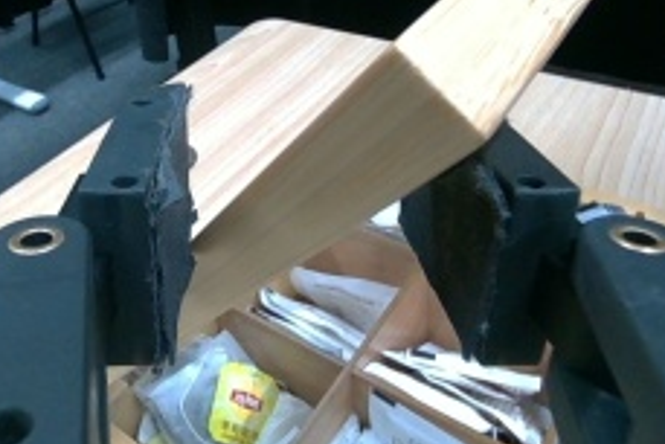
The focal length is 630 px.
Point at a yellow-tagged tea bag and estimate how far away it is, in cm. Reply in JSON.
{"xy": [245, 396], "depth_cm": 25.5}
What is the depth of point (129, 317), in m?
0.085
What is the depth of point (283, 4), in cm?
154.6
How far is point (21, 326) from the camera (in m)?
0.059
